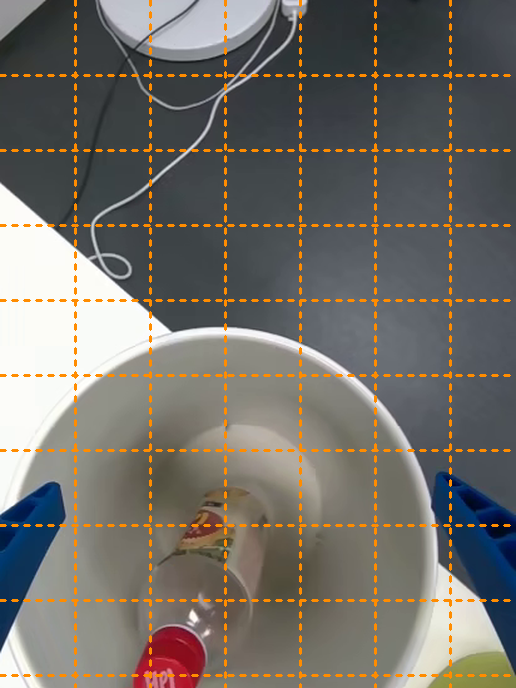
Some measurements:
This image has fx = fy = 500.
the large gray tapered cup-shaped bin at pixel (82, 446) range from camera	11.2 in
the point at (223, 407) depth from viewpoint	16.5 in
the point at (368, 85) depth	58.0 in
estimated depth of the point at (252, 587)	12.2 in
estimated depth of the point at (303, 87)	58.1 in
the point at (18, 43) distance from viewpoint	61.7 in
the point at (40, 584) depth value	9.9 in
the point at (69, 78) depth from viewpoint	59.7 in
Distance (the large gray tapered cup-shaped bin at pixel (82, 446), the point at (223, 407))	6.1 in
